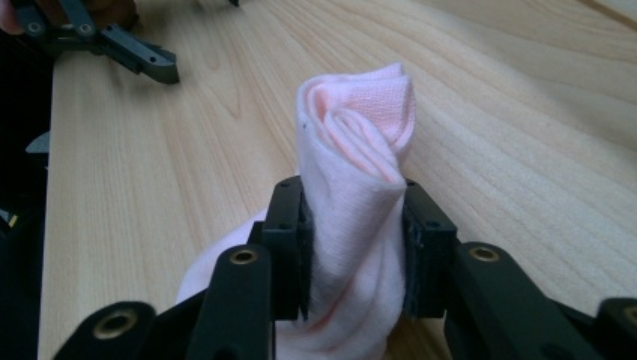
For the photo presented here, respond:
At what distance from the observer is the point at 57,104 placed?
0.812 feet

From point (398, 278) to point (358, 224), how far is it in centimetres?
1.8

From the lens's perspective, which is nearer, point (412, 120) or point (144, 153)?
point (412, 120)

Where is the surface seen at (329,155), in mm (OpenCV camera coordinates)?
(3, -6, 74)

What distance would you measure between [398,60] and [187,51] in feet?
0.478

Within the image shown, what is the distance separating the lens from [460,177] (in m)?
0.115

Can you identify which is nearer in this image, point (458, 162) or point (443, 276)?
point (443, 276)

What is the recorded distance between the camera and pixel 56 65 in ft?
0.935

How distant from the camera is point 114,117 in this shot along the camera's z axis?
0.687ft

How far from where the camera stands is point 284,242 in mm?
70

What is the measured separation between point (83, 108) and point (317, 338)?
24.0 centimetres

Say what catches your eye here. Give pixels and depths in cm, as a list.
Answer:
- rolled pink sock [361, 158]: 7.5 cm

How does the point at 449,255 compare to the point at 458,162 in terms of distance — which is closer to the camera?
the point at 449,255

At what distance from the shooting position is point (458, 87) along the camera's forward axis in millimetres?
132

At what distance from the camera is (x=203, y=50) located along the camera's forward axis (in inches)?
8.36

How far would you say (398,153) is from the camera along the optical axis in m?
0.089

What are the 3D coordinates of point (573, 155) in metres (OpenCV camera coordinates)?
(0.083, -0.008, 0.106)

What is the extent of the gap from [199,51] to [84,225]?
0.124 m
